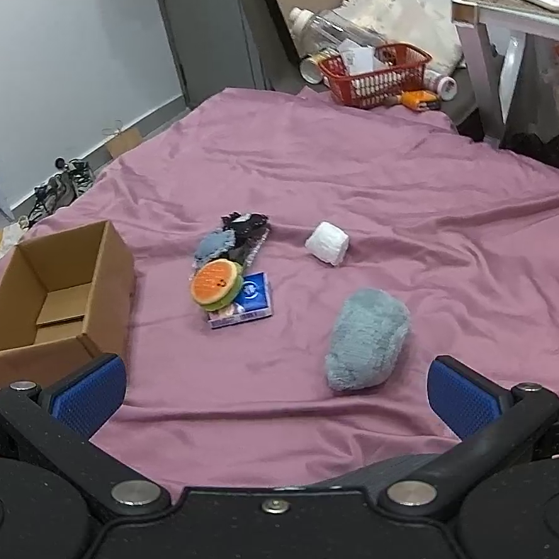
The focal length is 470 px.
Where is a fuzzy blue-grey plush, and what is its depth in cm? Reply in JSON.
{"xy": [367, 338], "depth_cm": 39.7}
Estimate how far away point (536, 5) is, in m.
0.559
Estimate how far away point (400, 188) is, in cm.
62.9
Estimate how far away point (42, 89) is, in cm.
145.7
